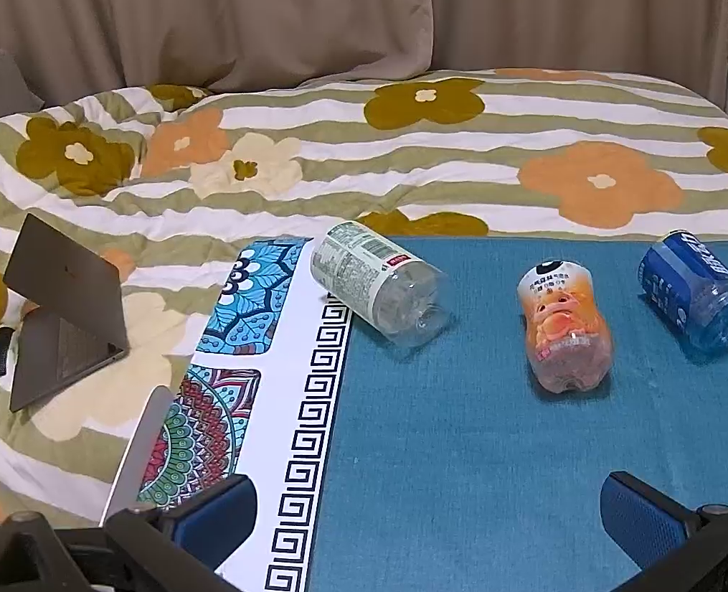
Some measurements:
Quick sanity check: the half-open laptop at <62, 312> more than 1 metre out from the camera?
no

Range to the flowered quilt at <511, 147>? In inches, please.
About 38.3 inches.

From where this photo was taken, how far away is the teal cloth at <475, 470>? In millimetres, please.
Looks like 323 millimetres.

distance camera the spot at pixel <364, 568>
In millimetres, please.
Somewhere near 285 millimetres.

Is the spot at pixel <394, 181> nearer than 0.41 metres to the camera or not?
no

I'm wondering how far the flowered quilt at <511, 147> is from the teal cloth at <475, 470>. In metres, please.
I get 0.792 metres.

